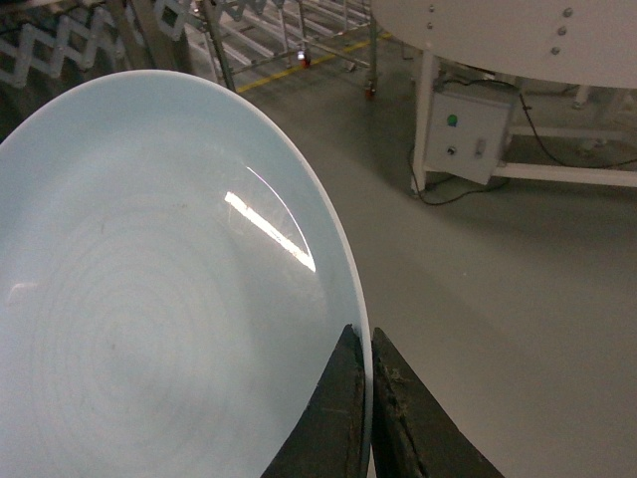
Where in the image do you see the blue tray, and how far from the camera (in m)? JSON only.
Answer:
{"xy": [150, 280], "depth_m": 0.132}

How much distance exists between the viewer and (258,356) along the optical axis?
110 millimetres

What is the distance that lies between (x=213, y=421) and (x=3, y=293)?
0.338 ft

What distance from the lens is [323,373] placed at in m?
0.079

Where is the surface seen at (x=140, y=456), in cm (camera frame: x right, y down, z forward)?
(-5.7, 6.4, 12.2)

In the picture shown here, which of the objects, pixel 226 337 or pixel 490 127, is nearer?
pixel 226 337

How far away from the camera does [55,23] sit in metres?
1.309

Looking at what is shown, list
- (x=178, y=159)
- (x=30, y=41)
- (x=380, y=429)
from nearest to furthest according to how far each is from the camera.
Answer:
(x=380, y=429)
(x=178, y=159)
(x=30, y=41)

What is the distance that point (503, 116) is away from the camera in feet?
4.238

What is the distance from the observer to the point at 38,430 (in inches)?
5.24

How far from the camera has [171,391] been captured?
0.404 feet

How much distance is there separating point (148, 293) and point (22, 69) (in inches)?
64.58

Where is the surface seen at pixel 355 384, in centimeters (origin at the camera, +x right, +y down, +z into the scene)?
(0.6, 2.6, 7.6)

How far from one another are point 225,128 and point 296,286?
0.054m

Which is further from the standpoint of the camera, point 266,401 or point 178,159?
point 178,159

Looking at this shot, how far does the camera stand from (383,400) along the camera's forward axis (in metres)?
0.076

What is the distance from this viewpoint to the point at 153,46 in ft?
3.245

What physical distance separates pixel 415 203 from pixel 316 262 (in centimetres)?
163.8
